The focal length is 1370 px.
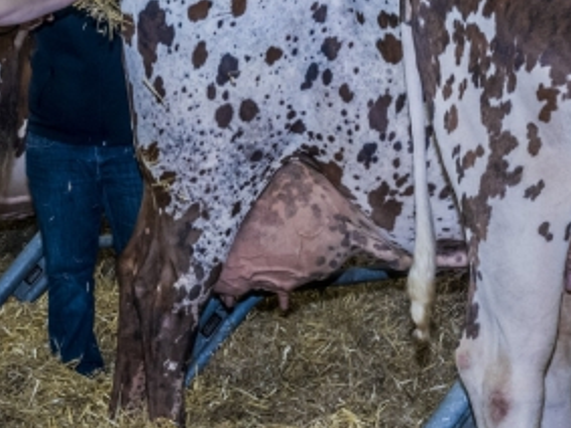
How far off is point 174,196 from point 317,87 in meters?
0.54

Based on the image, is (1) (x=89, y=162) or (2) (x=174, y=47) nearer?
(2) (x=174, y=47)

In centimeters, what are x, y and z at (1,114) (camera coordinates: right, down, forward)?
(-123, -43, 587)

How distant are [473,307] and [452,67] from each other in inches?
21.0

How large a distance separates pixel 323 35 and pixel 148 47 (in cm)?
53

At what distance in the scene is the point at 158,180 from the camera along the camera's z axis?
4002mm

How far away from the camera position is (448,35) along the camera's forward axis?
3.04 metres

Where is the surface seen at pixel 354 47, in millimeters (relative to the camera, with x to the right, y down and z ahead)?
(192, -465, 3815)

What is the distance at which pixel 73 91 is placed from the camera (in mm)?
4632

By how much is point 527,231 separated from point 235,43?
128 centimetres

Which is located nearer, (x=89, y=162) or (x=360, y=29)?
(x=360, y=29)

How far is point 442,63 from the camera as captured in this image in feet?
10.1

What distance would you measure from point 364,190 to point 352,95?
0.28m

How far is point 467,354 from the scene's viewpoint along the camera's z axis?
3.04 meters

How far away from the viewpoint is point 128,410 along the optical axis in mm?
4131

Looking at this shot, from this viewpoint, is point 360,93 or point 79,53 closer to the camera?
point 360,93

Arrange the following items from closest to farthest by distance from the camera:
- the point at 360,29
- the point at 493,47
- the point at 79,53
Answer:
1. the point at 493,47
2. the point at 360,29
3. the point at 79,53

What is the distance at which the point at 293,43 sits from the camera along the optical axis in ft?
12.6

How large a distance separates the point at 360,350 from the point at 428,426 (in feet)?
5.79

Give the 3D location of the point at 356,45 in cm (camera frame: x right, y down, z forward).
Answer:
(20, -47, 381)

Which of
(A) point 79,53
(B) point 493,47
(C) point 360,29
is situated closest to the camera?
(B) point 493,47

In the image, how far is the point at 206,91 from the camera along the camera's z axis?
3896 millimetres

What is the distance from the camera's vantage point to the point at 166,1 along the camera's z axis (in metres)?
3.95
